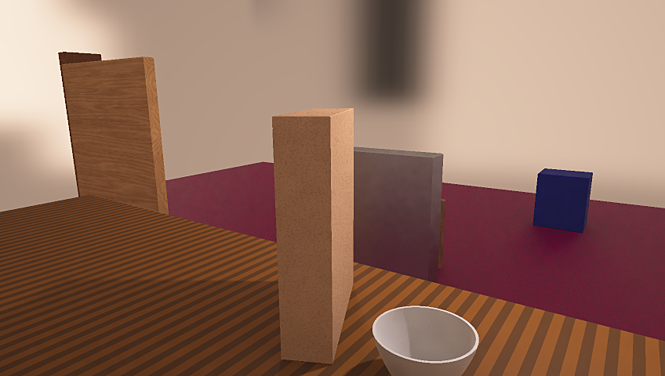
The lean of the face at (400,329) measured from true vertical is 23 degrees.
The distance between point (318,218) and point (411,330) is 16.0 cm.
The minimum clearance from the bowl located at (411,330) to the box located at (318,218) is 4.1 cm.
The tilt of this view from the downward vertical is 77 degrees.
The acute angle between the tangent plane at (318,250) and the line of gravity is 0 degrees.
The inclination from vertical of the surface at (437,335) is 24 degrees.
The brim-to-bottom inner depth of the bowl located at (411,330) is 4.9 cm.
